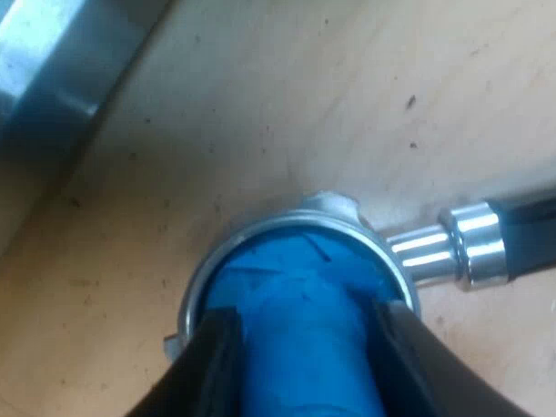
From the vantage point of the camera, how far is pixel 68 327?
6.43 inches

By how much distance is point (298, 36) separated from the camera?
0.164m

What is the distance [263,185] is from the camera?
16.5 cm

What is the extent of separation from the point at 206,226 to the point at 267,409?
8.8 centimetres

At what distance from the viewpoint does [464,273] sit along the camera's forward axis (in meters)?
0.151

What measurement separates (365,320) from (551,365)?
0.321 ft

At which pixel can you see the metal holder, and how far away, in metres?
(220, 257), 0.126 metres

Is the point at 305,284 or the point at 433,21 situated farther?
the point at 433,21

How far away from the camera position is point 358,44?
16.5 cm

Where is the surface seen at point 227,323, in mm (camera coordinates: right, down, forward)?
(-10, 23, 110)

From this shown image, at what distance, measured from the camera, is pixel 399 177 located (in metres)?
0.168

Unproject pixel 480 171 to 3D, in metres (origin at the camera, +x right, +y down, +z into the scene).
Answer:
(0.062, -0.011, 0.169)

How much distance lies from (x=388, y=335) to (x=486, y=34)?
0.361ft

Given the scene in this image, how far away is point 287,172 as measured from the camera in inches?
6.51

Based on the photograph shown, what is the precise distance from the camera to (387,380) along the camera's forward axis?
0.309 feet

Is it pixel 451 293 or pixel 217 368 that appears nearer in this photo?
pixel 217 368

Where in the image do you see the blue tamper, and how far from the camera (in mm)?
(302, 356), 90 mm

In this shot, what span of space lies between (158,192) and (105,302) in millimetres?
36

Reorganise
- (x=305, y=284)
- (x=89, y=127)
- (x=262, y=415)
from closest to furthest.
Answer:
(x=262, y=415)
(x=305, y=284)
(x=89, y=127)
